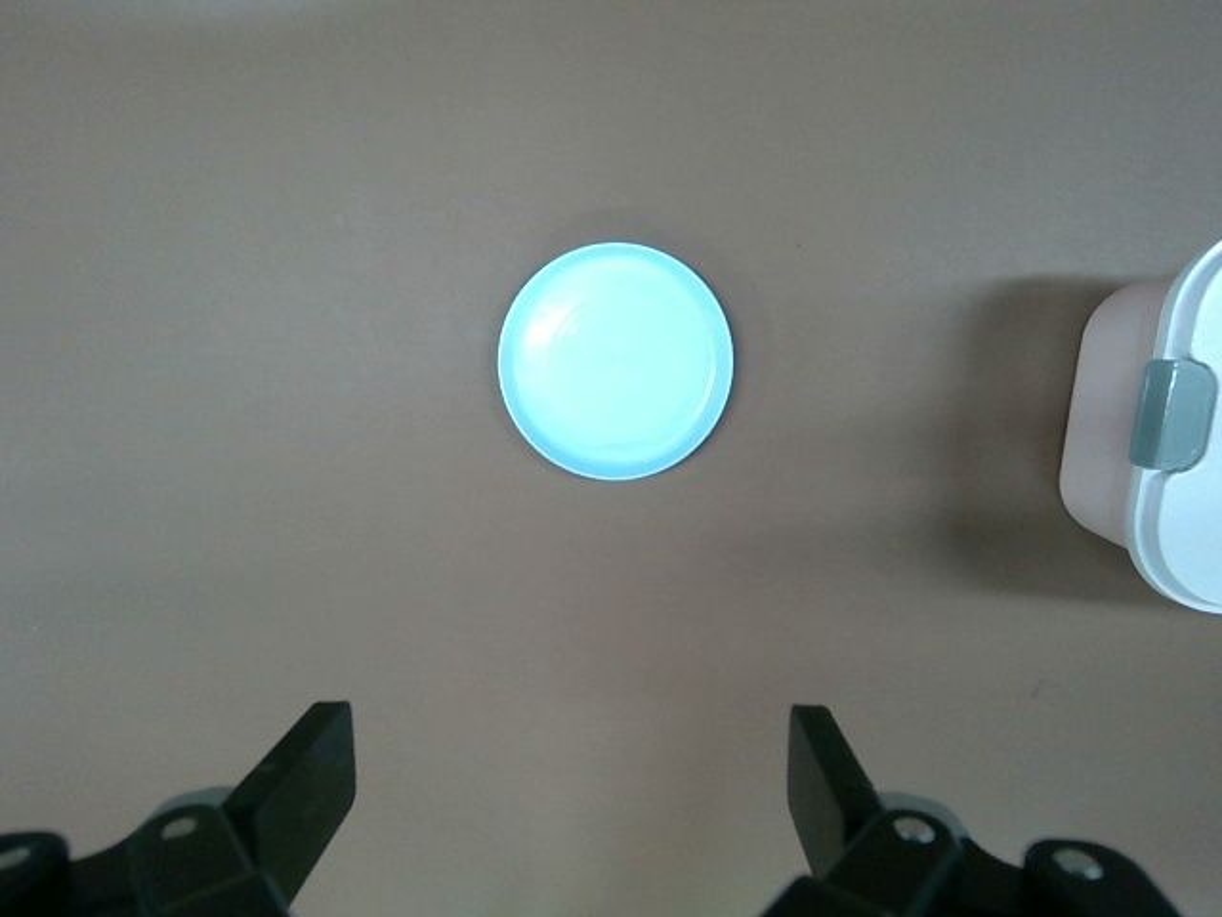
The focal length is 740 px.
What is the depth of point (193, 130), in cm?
58.9
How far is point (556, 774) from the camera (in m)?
0.652
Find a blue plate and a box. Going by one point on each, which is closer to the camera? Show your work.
Blue plate: pixel (615, 362), depth: about 59.4 cm
Box: pixel (1169, 426), depth: about 43.3 cm
Comparison: 43.3 < 59.4
Closer: box
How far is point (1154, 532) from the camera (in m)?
0.444
